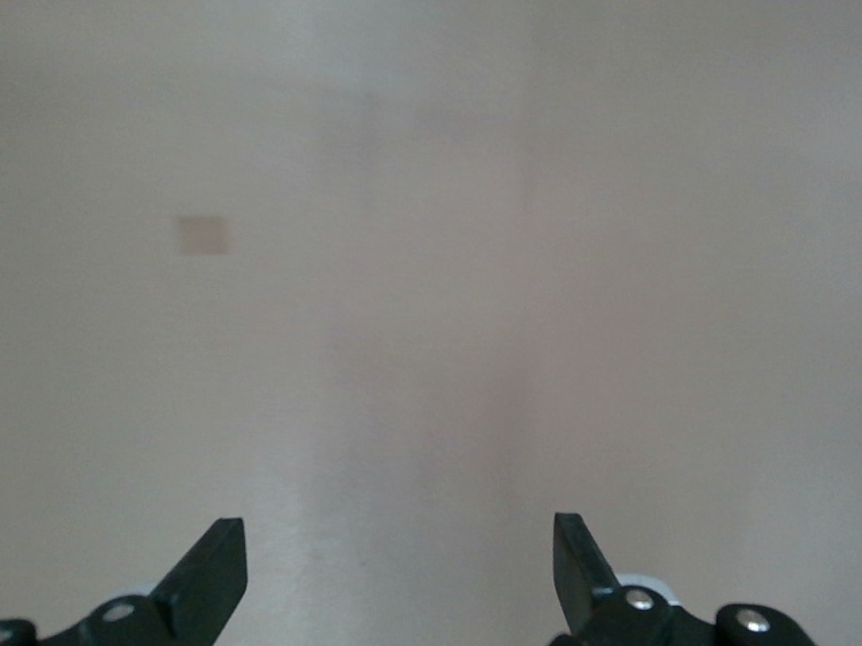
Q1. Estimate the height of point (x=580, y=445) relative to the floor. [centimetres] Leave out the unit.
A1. 0.0

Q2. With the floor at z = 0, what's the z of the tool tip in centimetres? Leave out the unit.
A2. 19.2

